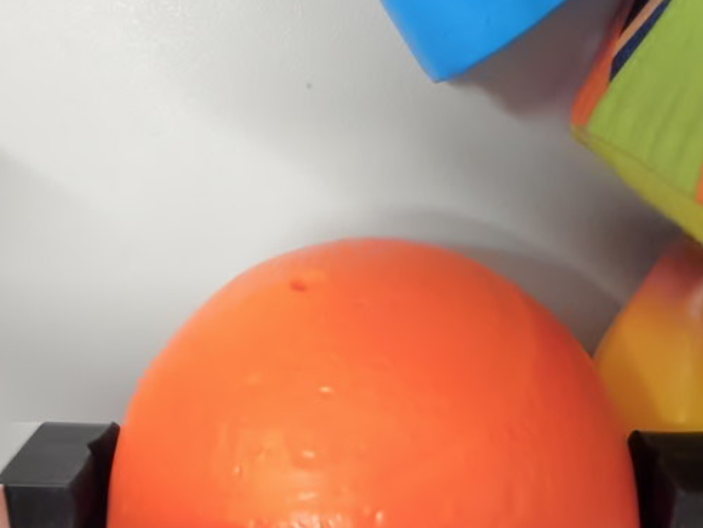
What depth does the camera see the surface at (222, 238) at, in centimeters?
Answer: 13
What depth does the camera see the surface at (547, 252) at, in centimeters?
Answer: 13
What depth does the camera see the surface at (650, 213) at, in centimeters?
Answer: 13
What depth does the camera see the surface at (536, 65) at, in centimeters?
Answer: 12
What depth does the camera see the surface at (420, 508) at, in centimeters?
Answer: 8
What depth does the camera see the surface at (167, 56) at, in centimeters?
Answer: 12
